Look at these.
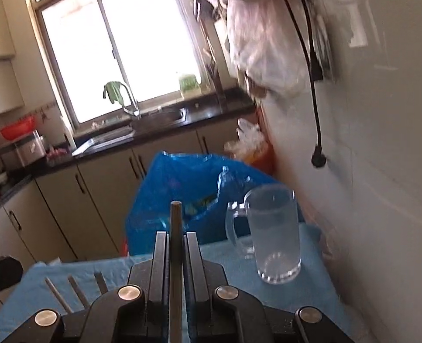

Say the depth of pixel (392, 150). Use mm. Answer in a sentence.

I'd estimate 320 millimetres.

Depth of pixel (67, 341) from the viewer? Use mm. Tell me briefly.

Somewhere near 56 millimetres.

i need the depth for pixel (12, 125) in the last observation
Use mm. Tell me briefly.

Looks like 1603 millimetres.

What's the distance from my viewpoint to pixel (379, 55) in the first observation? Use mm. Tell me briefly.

279 millimetres.

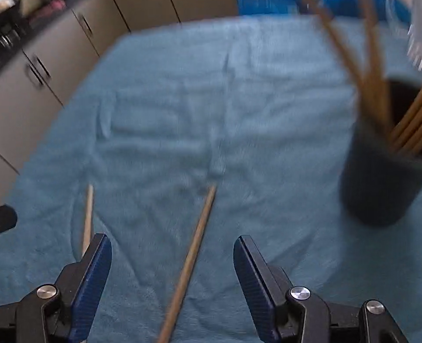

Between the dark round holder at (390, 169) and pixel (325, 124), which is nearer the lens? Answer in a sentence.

The dark round holder at (390, 169) is closer to the camera.

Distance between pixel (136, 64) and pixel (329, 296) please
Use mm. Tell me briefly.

Looks like 466 millimetres.

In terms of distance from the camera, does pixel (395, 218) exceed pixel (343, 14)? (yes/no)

No

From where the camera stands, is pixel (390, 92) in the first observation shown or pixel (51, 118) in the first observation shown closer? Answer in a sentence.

Pixel (390, 92) in the first observation shown is nearer the lens.

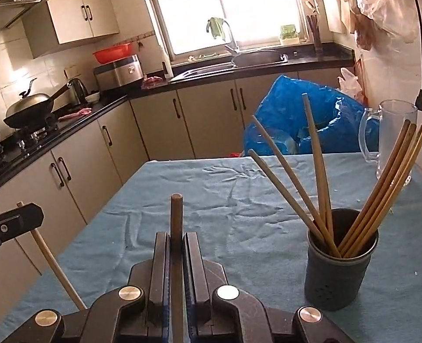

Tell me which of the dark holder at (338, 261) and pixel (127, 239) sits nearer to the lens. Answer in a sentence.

It's the dark holder at (338, 261).

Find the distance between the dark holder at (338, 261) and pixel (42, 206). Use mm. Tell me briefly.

Straight line: 1177 millimetres.

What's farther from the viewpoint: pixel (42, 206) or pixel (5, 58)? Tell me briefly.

Pixel (5, 58), I'd say.

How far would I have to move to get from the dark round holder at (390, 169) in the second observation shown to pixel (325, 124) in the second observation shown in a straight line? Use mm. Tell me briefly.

145 millimetres

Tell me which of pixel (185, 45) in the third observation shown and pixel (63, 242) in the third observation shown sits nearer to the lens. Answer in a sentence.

Pixel (63, 242) in the third observation shown is closer.

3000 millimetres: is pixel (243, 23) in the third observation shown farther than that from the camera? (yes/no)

No

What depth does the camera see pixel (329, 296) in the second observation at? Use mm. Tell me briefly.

About 180 millimetres.

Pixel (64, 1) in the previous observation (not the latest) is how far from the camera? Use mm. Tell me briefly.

Around 1076 millimetres.

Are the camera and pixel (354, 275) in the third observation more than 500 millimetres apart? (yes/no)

No

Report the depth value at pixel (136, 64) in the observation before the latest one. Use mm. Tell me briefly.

Roughly 456 millimetres from the viewpoint.

